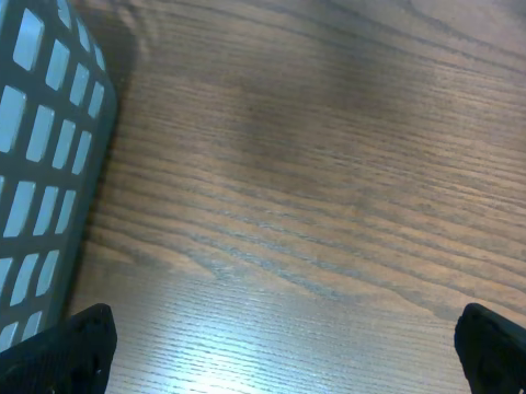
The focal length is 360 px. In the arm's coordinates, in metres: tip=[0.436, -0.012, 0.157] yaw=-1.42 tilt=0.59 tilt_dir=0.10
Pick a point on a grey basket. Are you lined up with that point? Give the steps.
Grey basket: pixel (24, 96)
Spot straight below the gripper: (275, 274)
Gap right in the picture ≈ -0.108 m
Gap up in the picture ≈ 0.082 m
Picture right, in the arm's axes = (cos(yaw), sin(yaw)) = (cos(-1.42), sin(-1.42)) = (0.150, -0.989)
Picture up, in the arm's axes = (-sin(yaw), cos(yaw)) = (0.989, 0.150)
Move = gap right × picture right + gap up × picture up = -0.108 × (0.150, -0.989) + 0.082 × (0.989, 0.150) = (0.065, 0.119) m
Goal = tip + move = (0.436, -0.012) + (0.065, 0.119) = (0.501, 0.107) m
Distance to move = √(0.065² + 0.119²) = 0.136 m
Lined up (within 0.02 m)? 0.136 ≥ 0.02, so no
